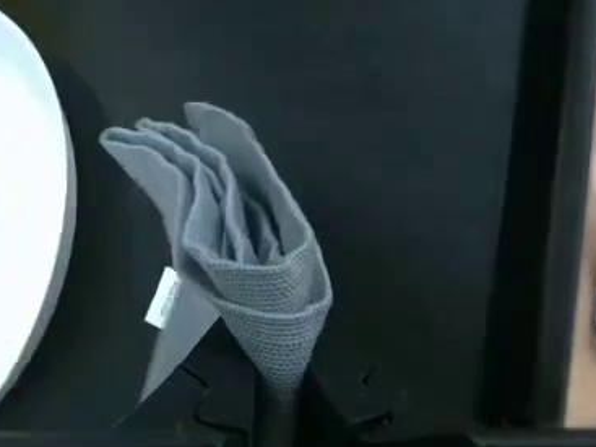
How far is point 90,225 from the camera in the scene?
244 mm

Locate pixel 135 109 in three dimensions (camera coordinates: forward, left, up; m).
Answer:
(0.252, 0.079, 0.056)

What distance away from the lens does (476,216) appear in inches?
8.04

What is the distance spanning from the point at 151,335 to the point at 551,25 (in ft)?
0.646

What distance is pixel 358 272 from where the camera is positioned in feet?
0.685

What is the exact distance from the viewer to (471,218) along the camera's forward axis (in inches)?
8.06

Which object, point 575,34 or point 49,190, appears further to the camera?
point 49,190

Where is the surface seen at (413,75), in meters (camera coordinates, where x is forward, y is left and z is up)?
(0.223, -0.045, 0.059)

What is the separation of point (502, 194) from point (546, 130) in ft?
0.084

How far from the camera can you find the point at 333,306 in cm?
20.8

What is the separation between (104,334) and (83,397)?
29 millimetres

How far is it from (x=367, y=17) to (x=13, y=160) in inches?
7.14

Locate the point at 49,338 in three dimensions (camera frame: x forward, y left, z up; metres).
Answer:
(0.234, 0.116, -0.054)

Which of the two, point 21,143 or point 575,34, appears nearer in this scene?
point 575,34

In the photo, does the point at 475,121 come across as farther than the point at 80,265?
No

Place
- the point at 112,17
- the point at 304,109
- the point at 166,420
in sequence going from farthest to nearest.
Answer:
the point at 112,17 > the point at 304,109 > the point at 166,420

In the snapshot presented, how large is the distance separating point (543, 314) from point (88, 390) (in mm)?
180

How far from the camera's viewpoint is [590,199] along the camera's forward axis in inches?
7.89

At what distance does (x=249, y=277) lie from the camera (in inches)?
3.15

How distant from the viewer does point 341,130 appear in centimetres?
22.4

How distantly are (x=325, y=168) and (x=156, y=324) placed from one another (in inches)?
3.83

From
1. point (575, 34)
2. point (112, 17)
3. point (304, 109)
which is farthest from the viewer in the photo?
point (112, 17)

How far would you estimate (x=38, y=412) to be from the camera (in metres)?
0.226
